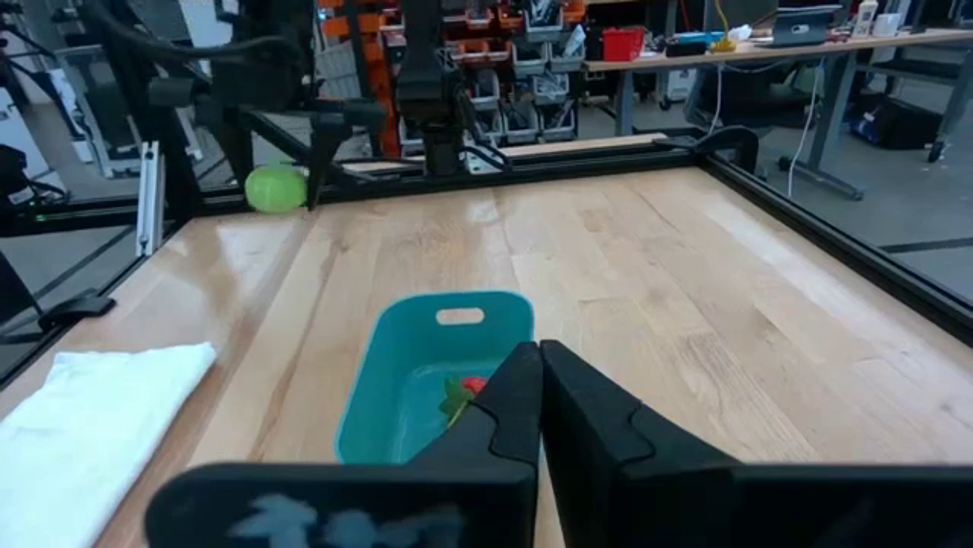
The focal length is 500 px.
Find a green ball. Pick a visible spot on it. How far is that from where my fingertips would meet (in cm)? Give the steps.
Where the fingertips would meet: at (536, 360), depth: about 10.9 cm
Green ball: at (275, 187), depth: about 42.5 cm
Ahead = object depth - fingertip depth = 42.5 - 10.9 = 31.6 cm
Right of the fingertips: about -19.4 cm
Down from the fingertips: about -9.5 cm
Distance = sqrt(ahead^2 + right^2 + down^2) = sqrt(31.6^2 + (-19.4)^2 + (-9.5)^2) = 38.3 cm
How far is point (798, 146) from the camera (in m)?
3.15
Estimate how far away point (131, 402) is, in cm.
34.6
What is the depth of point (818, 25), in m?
2.18
